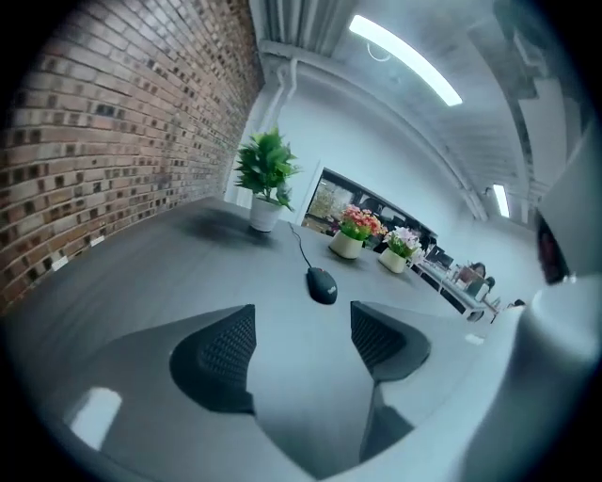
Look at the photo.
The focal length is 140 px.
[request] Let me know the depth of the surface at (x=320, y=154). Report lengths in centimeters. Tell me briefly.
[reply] It's 211.4 cm away.
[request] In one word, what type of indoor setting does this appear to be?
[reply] Office
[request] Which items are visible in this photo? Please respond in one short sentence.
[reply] The photo shows a computer mouse, three potted plants, a brick wall, ceiling lights and the gripper's two fingers.
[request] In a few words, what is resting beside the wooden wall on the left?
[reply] The wall is brick, not wooden.
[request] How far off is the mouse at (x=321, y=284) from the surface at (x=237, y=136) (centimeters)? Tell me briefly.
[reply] ~242.9 cm
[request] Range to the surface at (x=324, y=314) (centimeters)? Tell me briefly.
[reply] Roughly 24.0 cm from the viewpoint.
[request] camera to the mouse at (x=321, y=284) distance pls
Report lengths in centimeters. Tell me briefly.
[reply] 27.8 cm from the camera.
